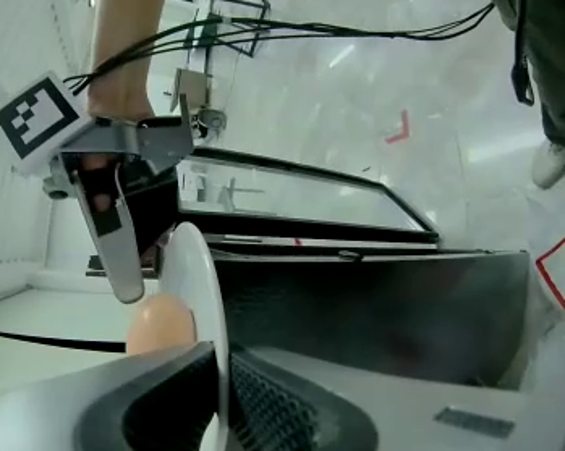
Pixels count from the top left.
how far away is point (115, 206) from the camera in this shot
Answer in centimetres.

approximately 15.8 cm

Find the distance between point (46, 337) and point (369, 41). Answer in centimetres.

approximately 291.2 cm

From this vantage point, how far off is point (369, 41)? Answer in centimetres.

approximately 135.9 cm

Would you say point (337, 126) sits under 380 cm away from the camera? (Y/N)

Y

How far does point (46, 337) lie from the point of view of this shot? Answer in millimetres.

approximately 1075 mm

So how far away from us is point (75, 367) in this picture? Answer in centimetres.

approximately 91.1 cm

